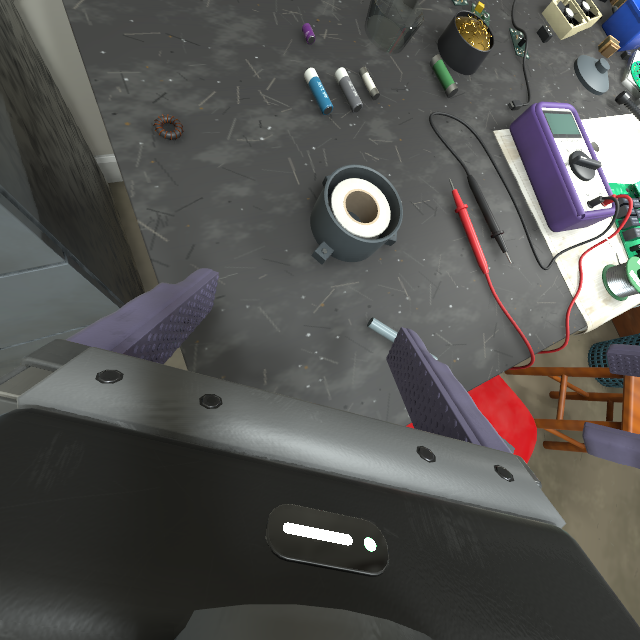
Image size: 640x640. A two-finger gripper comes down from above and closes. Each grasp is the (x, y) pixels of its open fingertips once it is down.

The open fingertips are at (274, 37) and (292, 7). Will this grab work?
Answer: No

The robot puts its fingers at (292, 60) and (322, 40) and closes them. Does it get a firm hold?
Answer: No

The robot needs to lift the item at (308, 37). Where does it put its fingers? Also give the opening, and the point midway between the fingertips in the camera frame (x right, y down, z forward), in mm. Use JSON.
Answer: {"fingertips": [[294, 35], [319, 35]], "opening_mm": 33, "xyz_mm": [-15, -338, 366]}

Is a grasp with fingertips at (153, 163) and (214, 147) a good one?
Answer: No

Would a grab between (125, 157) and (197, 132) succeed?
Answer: No

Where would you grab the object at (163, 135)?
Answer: [[137, 137], [197, 121]]

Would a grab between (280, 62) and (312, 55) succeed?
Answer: No

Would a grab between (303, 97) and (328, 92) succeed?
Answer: Yes

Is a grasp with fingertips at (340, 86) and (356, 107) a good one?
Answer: No

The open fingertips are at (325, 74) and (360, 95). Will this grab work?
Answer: Yes

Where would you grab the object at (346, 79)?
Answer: [[335, 96], [357, 91]]

